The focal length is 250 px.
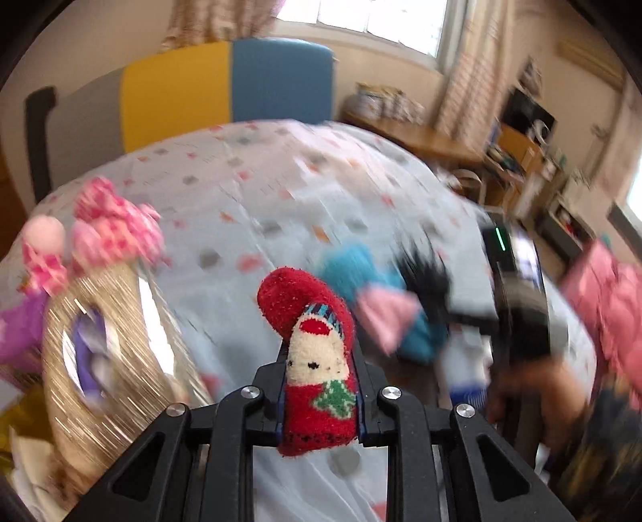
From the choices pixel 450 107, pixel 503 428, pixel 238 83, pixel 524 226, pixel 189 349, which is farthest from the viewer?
pixel 524 226

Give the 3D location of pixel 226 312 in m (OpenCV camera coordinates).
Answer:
(-0.100, 0.035, 0.254)

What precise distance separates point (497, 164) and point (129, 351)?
1.783 m

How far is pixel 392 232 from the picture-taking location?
37.8cm

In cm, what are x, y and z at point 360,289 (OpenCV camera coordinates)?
(4.0, 0.8, 23.5)

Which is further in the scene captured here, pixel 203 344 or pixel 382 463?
pixel 203 344

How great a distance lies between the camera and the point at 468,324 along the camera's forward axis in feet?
0.527

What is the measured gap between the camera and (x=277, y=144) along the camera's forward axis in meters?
0.470

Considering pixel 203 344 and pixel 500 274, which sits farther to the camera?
pixel 203 344

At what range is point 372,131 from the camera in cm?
83.4

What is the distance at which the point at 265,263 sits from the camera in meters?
0.305

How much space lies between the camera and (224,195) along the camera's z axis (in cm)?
40.0

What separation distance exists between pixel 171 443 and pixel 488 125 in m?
1.758

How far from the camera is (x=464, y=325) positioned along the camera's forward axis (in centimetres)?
16.5

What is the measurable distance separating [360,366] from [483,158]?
1.703 metres

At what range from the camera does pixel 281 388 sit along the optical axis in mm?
79

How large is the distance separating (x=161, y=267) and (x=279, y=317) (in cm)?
25.3

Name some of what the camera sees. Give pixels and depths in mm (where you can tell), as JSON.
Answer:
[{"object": "red Santa sock toy", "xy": [316, 361], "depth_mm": 80}, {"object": "ornate gold tissue box", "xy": [100, 361]}]
